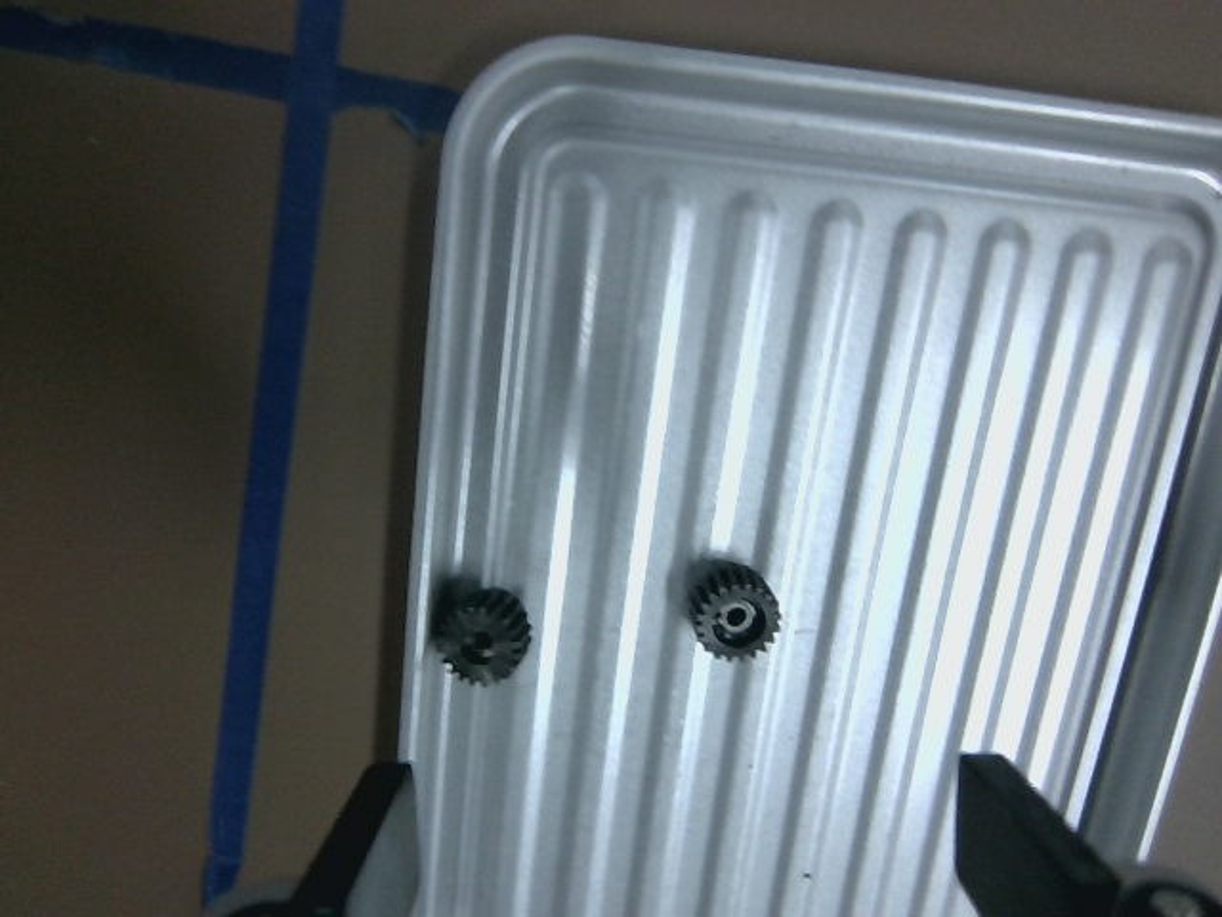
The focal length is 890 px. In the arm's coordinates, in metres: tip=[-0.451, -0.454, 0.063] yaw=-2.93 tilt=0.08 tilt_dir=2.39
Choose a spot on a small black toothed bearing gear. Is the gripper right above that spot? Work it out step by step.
Small black toothed bearing gear: at (736, 612)
Where the gripper would land: (648, 636)
Offset right in the picture ≈ 0.021 m
Offset up in the picture ≈ 0.008 m
Picture right, in the arm's axes = (cos(yaw), sin(yaw)) = (cos(-2.93), sin(-2.93)) = (-0.978, -0.210)
Picture up, in the arm's axes = (-sin(yaw), cos(yaw)) = (0.210, -0.978)
Move = offset right · picture right + offset up · picture up = 0.021 · (-0.978, -0.210) + 0.008 · (0.210, -0.978) = (-0.019, -0.012) m
Target = tip + move = (-0.451, -0.454) + (-0.019, -0.012) = (-0.470, -0.466) m
Length of the move = √((-0.019)² + (-0.012)²) = 0.022 m
Lined up (within 0.02 m)? 0.022 ≥ 0.02, so no
